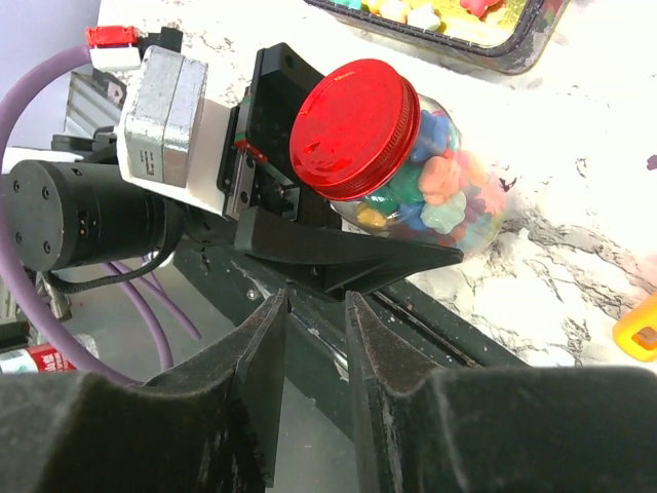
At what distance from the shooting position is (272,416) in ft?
0.360

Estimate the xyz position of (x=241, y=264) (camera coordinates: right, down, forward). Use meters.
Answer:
(-0.092, 0.015, 0.413)

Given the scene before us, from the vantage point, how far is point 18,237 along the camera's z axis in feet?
0.676

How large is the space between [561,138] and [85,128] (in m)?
0.630

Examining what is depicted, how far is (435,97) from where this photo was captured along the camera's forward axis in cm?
28.2

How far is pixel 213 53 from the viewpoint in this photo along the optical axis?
41.5cm

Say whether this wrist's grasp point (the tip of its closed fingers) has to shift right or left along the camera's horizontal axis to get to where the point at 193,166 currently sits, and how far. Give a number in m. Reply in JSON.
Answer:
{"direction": "left", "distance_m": 0.058}

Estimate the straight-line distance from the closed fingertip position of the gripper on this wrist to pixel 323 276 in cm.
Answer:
8.2

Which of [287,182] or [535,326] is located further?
[535,326]

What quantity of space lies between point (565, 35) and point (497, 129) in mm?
62

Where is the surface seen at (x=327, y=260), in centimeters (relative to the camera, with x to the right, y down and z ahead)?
(-0.2, 0.5, 19.8)

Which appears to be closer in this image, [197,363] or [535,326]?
[197,363]

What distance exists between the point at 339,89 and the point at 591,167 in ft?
0.518

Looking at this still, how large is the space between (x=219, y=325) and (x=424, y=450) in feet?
1.424

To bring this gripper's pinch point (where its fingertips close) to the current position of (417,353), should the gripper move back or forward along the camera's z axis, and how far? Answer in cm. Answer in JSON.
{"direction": "back", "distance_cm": 5.9}

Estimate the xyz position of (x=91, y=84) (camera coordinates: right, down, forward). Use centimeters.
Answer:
(-35.3, -24.2, 58.5)

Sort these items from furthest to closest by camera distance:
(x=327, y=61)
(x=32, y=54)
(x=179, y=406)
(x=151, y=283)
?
(x=32, y=54) > (x=151, y=283) > (x=327, y=61) > (x=179, y=406)

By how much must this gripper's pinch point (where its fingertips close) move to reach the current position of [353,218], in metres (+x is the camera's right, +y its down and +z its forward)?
(0.017, -0.036, 0.062)

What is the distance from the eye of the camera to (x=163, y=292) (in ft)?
1.653

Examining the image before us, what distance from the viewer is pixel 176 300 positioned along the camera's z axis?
0.490 metres

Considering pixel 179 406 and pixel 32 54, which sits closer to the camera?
pixel 179 406

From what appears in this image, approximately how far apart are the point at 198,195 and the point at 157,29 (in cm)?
39.2

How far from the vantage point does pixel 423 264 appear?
22.3 centimetres

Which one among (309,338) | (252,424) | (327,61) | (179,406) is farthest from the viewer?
(309,338)

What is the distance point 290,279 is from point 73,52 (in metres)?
0.134

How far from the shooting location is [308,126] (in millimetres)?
189

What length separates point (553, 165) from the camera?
24.3 centimetres
